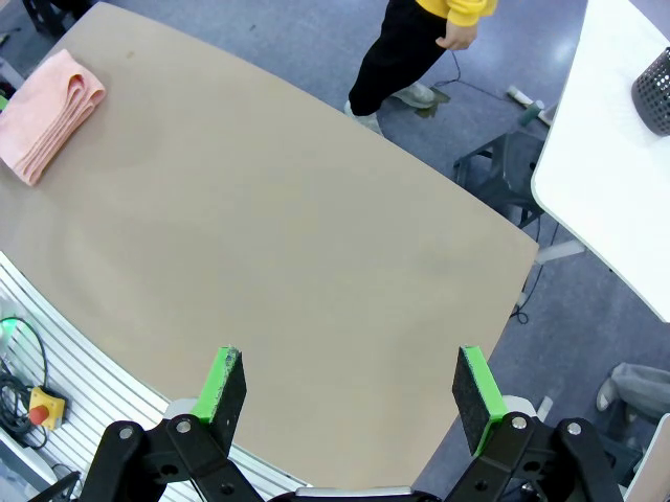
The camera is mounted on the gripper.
Q1. Tell me the distance between the surface at (219, 169) and the surface at (341, 420). Give it in centimeters. A rough figure will do.
A1. 48 centimetres or so.

Q2. Please compute the straight-line distance between the surface at (564, 266) and the surface at (356, 13). Give it in centimeters. A rough figure will do.
A2. Best guess: 170 centimetres.

Q3. The surface at (410, 354) nearer to the lens than the surface at (564, 266)? Yes or no?
A3. Yes

Q4. Does the surface at (219, 169) fall at a range of less than 100 centimetres from the camera? Yes or no?
A4. Yes

Q5. is the surface at (515, 174) further away than 70 centimetres from cam
Yes or no?
A5. Yes

Q6. hey which is further back, the surface at (341, 420) or the surface at (356, 13)
A6. I think the surface at (356, 13).

Q7. How long would a straight line from the surface at (410, 354) to the surface at (293, 255) be (centimeters)? A rough figure will do.
A7. The distance is about 26 centimetres.

Q8. What's the depth of the surface at (293, 255) in this frame (centimeters)? A rough figure will do.
A8. About 63 centimetres from the camera.

